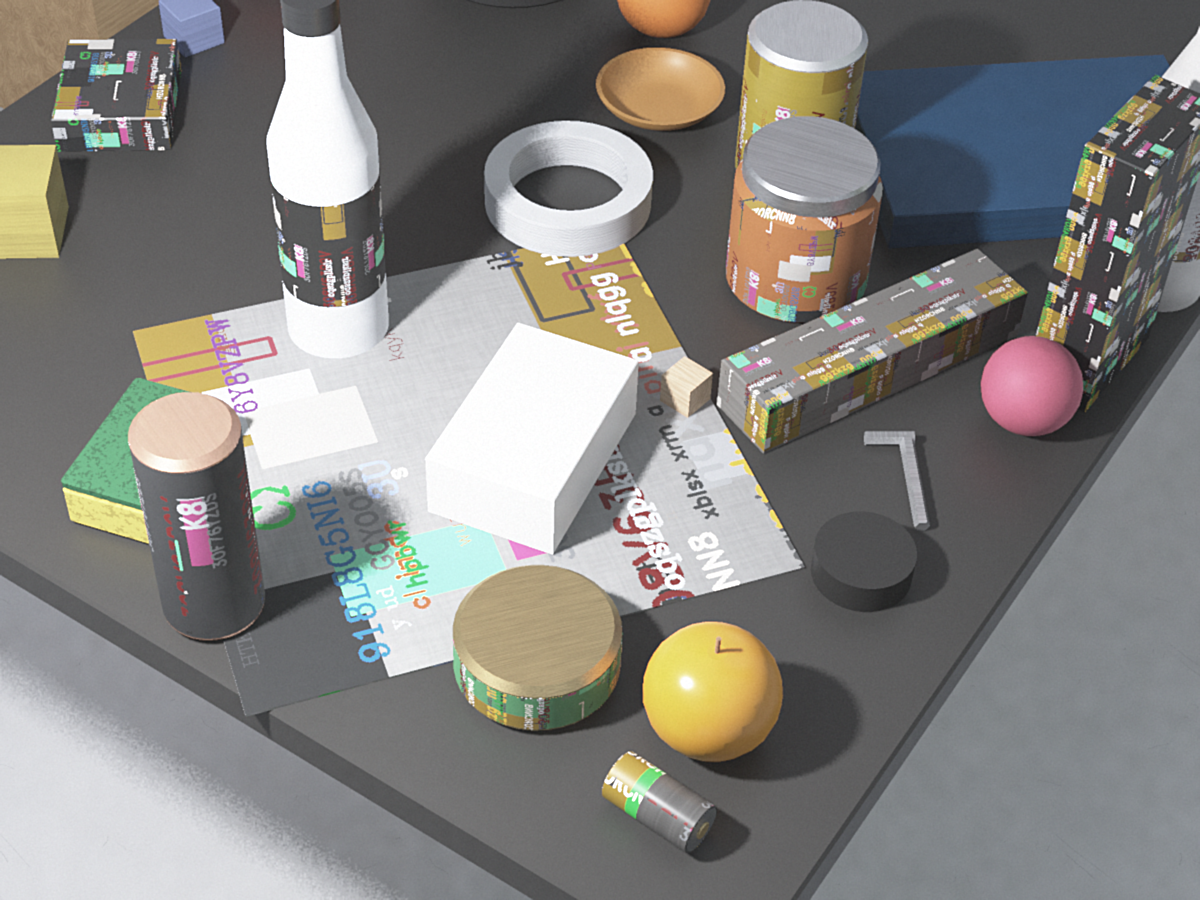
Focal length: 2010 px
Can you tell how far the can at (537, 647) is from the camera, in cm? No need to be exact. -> Depth: 99 cm.
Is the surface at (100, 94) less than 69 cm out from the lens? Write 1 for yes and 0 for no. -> 0
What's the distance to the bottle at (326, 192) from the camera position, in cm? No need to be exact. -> It's about 109 cm away.
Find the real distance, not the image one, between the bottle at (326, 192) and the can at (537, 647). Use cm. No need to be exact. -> roughly 28 cm
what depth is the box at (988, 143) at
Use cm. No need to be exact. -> That's 130 cm.
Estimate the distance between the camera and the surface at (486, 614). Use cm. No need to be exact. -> Estimated at 101 cm.
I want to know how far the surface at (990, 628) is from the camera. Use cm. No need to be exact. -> Approximately 108 cm.
